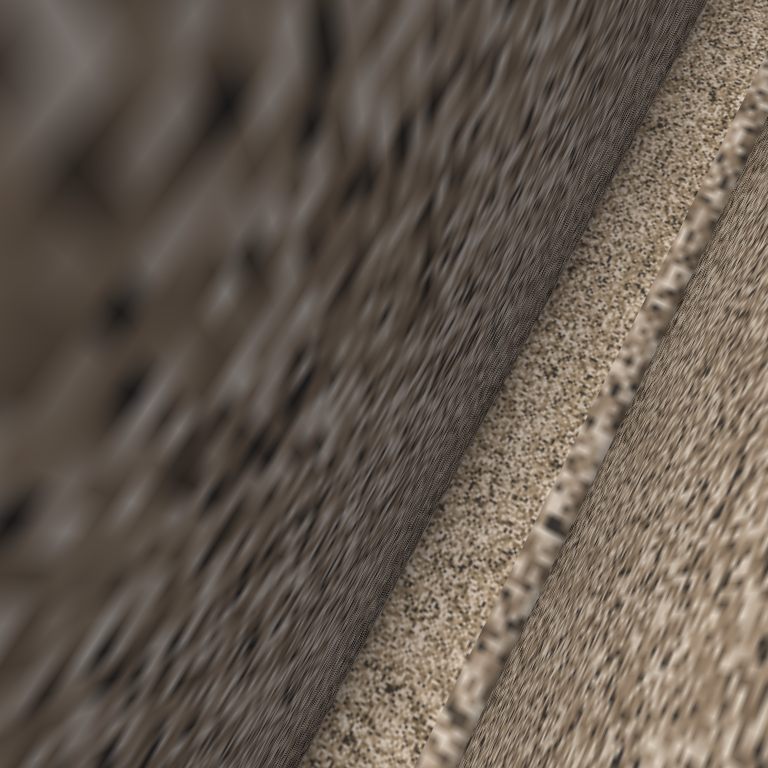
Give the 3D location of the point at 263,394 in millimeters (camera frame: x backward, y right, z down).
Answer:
(-137, -23, 2)

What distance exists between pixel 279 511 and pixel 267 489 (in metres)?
0.023

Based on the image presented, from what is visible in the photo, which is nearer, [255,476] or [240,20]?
[240,20]

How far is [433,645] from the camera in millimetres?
1026

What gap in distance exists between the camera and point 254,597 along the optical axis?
0.710 ft

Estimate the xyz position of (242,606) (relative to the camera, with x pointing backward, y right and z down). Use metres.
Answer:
(-0.207, -0.041, 0.065)

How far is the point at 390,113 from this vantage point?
12.8 centimetres

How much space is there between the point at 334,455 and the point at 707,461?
1.408 feet

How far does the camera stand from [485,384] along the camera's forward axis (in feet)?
2.476

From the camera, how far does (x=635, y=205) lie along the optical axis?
122.1cm

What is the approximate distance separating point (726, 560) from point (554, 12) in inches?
13.16

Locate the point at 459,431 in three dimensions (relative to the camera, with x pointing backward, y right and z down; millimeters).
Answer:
(-732, 77, 49)

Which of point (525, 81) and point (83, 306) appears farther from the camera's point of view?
point (525, 81)

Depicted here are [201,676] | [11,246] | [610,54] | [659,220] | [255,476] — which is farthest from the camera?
[659,220]

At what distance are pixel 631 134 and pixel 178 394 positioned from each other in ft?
3.824

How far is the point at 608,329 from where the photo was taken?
1.157 meters

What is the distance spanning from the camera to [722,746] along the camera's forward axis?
1.037 ft

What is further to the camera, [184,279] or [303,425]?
[303,425]

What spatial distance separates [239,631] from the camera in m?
0.220

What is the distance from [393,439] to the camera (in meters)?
0.326

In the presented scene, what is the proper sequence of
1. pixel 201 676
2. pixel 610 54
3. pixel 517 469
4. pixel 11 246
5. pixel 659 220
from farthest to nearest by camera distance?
pixel 659 220 → pixel 517 469 → pixel 610 54 → pixel 201 676 → pixel 11 246

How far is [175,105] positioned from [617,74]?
466 millimetres

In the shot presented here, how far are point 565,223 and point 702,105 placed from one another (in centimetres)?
77.5
